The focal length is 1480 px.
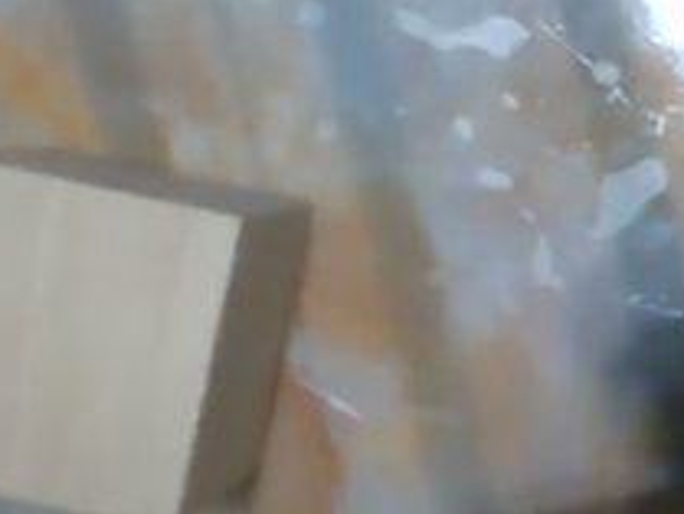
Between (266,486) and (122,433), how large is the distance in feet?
0.168

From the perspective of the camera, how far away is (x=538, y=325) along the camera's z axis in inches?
10.86

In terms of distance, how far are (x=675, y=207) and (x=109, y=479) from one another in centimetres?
10.9

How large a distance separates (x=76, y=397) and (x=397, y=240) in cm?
6.7

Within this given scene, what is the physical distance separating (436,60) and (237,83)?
38 mm

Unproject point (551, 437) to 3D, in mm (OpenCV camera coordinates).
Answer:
(39, 34, 277)

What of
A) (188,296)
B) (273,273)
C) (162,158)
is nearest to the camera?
(188,296)

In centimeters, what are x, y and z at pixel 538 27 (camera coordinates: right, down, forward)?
(3.6, -4.3, 27.2)

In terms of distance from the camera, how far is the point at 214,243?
239 millimetres

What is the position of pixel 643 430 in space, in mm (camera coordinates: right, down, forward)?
(56, 33, 273)

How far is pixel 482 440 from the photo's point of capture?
0.280 meters

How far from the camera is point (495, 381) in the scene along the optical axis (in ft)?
0.913

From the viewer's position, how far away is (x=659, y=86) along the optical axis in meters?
0.268

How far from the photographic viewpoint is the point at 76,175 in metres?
0.251

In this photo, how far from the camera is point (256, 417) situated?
10.99 inches

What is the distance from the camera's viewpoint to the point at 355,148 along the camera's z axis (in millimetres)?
281

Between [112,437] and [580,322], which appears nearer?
[112,437]

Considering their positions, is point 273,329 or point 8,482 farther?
point 273,329

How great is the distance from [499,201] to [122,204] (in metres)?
0.072

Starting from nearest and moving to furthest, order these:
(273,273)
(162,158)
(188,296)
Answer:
1. (188,296)
2. (273,273)
3. (162,158)

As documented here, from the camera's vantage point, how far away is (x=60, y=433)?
246 mm

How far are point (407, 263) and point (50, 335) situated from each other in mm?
68

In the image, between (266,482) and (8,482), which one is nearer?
(8,482)
